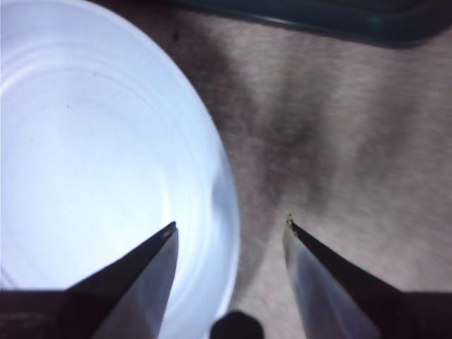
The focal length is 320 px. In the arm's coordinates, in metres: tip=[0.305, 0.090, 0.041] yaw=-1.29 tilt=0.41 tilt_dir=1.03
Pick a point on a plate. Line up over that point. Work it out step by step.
Plate: at (114, 155)
Where the gripper would land: (242, 235)
Offset right in the image ≈ -0.072 m
Offset up in the image ≈ 0.032 m
Image right, in the arm's axes = (cos(yaw), sin(yaw)) = (cos(-1.29), sin(-1.29)) = (0.277, -0.961)
Image up, in the arm's axes = (-sin(yaw), cos(yaw)) = (0.961, 0.277)
Move = offset right × image right + offset up × image up = -0.072 × (0.277, -0.961) + 0.032 × (0.961, 0.277) = (0.011, 0.078) m
New position = tip + move = (0.305, 0.090) + (0.011, 0.078) = (0.316, 0.168) m
Distance to move = √(0.011² + 0.078²) = 0.079 m
Lined up to begin with (within 0.02 m)? 0.079 ≥ 0.02, so no
